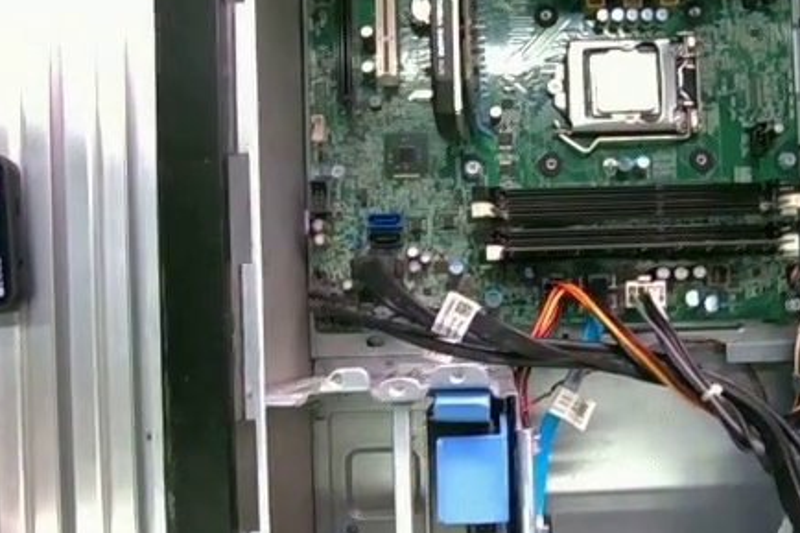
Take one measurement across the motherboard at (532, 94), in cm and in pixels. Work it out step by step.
Physical size: about 24.6 cm
Edges: (308, 94), (797, 94)
Size in pixels = 797 - 308 = 489 px
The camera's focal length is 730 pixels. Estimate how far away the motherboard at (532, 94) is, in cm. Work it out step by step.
Distance from the camera = focal length * physical size / size in pixels = 730 * 24.6 / 489 = 36.7 cm
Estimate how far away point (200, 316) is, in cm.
20.1
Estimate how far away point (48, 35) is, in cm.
38.0
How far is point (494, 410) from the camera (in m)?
0.23
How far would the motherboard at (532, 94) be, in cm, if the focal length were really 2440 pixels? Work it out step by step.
Distance from the camera = focal length * physical size / size in pixels = 2440 * 24.6 / 489 = 122.7 cm
